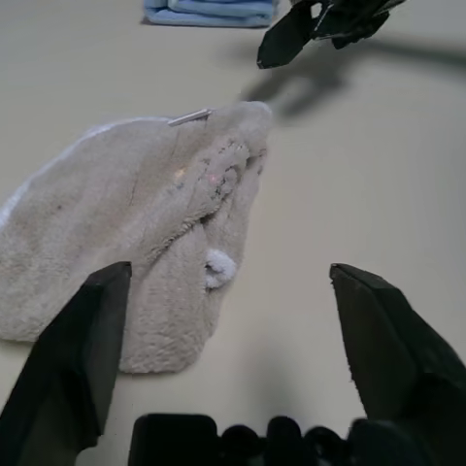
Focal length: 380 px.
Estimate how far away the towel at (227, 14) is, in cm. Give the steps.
Physical span ≈ 16.4 cm
Endpoints: (145, 14), (275, 14)
Span in the image = 275 - 145 = 130 px
Depth = focal length × physical span / span in the image = 380 × 16.4 / 130 = 47.9 cm
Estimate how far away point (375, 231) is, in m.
0.233
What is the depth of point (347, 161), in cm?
28.1
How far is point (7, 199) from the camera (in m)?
0.268
